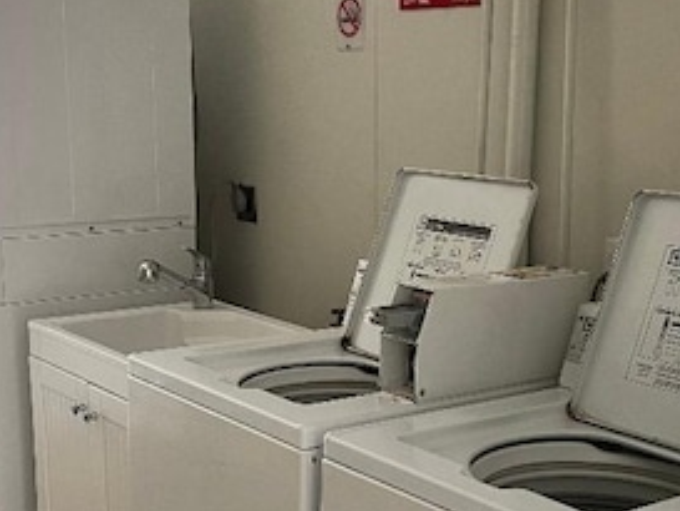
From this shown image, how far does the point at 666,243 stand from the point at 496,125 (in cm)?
72

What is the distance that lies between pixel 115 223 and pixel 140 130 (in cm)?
27

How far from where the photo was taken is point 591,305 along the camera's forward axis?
2.29 m

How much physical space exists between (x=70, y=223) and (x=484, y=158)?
48.2 inches

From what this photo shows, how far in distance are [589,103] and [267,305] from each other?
1.43 m

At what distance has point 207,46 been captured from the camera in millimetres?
3862

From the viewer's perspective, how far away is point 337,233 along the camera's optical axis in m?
3.35

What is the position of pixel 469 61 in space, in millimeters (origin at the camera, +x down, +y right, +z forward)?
(-461, 312, 2858)

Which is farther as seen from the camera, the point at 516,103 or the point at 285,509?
the point at 516,103

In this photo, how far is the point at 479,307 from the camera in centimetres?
220

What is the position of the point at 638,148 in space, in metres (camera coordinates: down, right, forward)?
(-0.22, 0.63, 2.46)

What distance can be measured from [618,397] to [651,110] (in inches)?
26.3

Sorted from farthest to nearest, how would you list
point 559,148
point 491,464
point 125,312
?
point 125,312 > point 559,148 > point 491,464

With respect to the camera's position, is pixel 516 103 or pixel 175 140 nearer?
pixel 516 103

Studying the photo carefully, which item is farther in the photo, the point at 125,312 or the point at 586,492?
the point at 125,312

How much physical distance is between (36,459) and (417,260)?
1277mm

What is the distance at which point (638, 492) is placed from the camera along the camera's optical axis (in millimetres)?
1998

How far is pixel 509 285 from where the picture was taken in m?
2.24

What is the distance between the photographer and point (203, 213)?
156 inches

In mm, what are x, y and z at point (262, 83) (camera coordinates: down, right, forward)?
(-510, -228, 3615)

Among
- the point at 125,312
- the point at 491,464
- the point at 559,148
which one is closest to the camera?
the point at 491,464

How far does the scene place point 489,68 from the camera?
2.76 metres

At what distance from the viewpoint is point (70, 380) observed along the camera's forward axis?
2.98 meters
